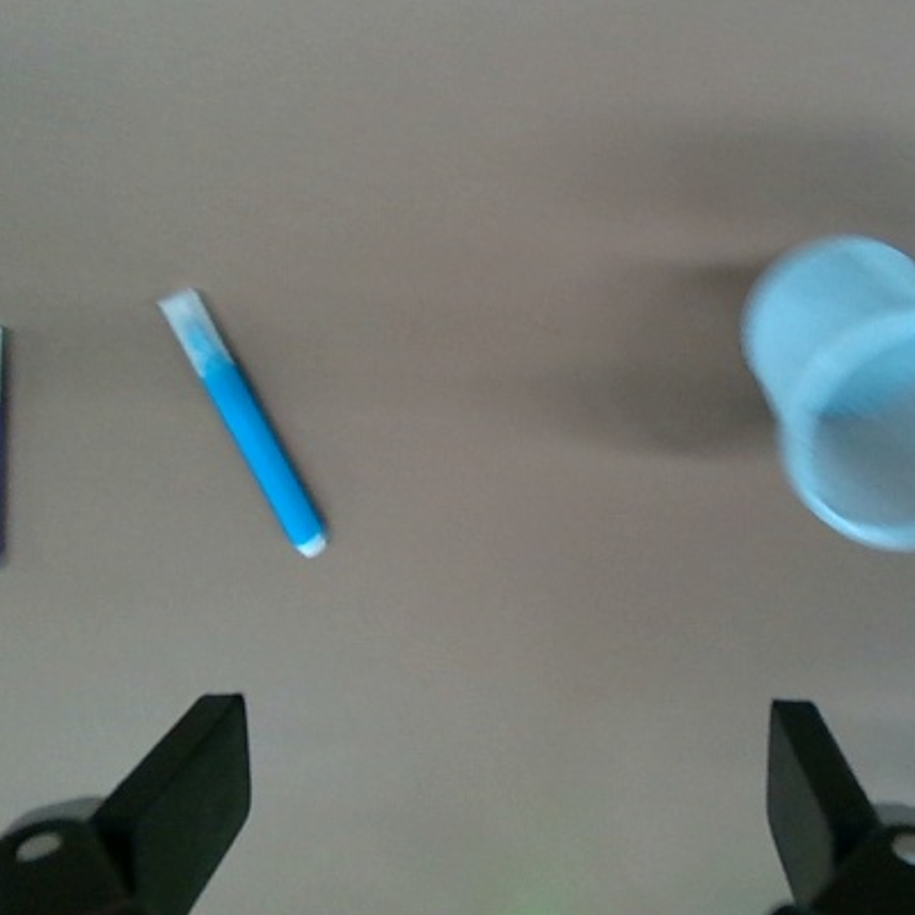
[request] Find the left/right offset of the blue cup seen at (906, 419) relative to the tips of the gripper. (in cm)
[reply] right by 15.3
[request] Find the left/right offset of the blue marker seen at (248, 424) relative to the tips of the gripper. (in cm)
[reply] left by 13.1
[request] Would moving the gripper 9 cm in its pointing direction leave it still before the blue marker seen at (248, 424)?
[reply] Yes
[request] Depth reading at the blue cup seen at (906, 419)? (in cm)
[reply] 37.5
